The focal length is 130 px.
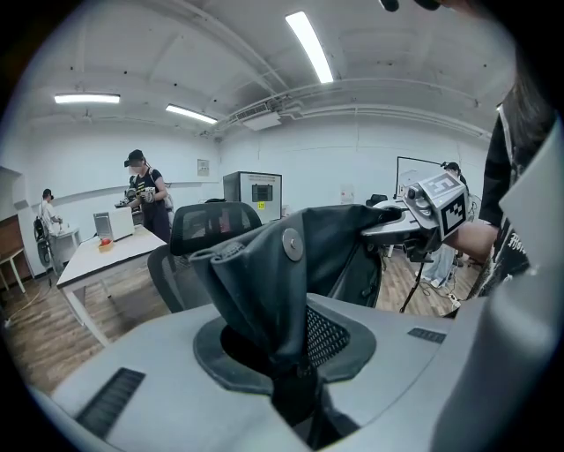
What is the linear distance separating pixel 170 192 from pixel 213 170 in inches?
66.51

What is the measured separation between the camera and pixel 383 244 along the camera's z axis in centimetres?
18.5

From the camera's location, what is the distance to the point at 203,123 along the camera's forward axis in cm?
305.2

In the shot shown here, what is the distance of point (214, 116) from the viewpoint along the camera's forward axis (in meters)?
2.914

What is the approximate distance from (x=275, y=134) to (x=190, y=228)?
3.818 m

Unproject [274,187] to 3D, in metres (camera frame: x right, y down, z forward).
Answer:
(-0.077, -0.344, 1.164)

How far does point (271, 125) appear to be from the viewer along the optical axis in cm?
304.5

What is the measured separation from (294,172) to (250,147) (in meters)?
1.722

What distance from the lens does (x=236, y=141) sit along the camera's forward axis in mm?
3888

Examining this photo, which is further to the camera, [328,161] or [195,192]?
[195,192]

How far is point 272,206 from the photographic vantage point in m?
1.196

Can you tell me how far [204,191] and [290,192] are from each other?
9.933ft

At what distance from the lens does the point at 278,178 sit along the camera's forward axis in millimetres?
1176

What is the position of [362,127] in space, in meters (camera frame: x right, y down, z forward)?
(1.779, -2.200, 2.303)

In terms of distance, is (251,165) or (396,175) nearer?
(396,175)

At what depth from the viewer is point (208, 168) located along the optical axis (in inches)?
160.51
